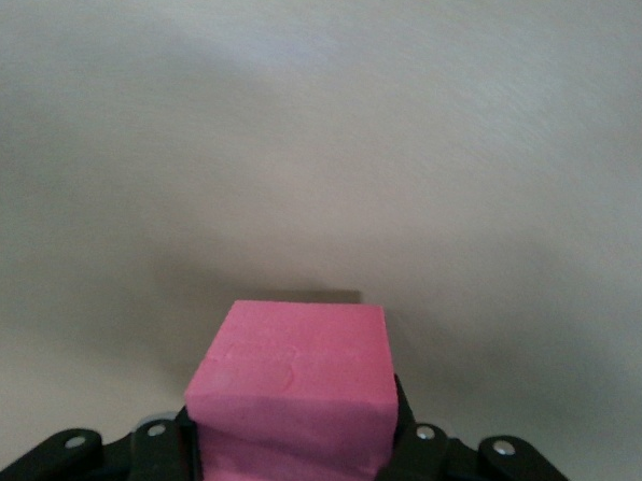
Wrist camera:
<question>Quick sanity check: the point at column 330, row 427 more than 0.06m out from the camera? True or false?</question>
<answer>true</answer>
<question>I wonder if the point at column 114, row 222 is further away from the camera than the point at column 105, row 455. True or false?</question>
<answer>true</answer>
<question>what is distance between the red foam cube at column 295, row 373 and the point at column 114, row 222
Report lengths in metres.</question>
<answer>around 0.104m</answer>
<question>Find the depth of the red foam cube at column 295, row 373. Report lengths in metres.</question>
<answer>around 0.120m</answer>
